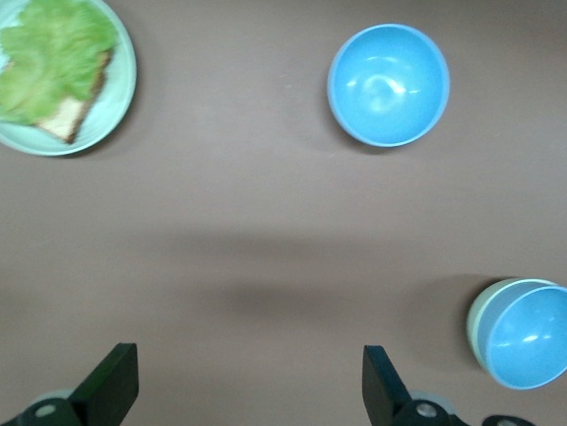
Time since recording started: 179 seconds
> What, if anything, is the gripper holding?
The gripper isn't holding anything.
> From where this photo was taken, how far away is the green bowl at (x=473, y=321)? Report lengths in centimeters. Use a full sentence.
Looking through the camera, the green bowl at (x=473, y=321) is about 47.7 cm away.
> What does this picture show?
A robot gripper's two black fingers are open above a plain grey-brown surface with a blue bowl at the top, a blue one nested with a pale green one at the right, and a pale plate holding bread topped with lettuce at the upper left.
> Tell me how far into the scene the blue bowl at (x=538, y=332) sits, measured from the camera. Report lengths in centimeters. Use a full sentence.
The distance from the camera to the blue bowl at (x=538, y=332) is 50.5 cm.
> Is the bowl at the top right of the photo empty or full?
The bowl at the top right is empty.
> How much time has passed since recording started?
179 seconds have passed since recording started.
